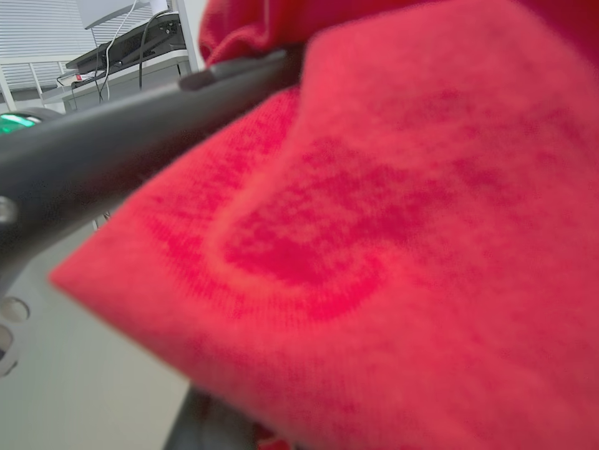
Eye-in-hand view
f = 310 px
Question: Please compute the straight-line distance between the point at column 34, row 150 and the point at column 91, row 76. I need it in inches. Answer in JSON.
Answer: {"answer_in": 58.5}

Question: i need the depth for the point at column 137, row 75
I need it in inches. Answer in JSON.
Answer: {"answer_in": 38.7}

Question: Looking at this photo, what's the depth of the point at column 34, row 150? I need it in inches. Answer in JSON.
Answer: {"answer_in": 1.8}

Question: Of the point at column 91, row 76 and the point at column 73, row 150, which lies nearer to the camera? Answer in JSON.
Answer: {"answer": "point at column 73, row 150"}

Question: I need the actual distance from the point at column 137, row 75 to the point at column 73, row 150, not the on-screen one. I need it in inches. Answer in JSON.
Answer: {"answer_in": 46.2}

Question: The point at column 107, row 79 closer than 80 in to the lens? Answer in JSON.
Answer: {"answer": true}

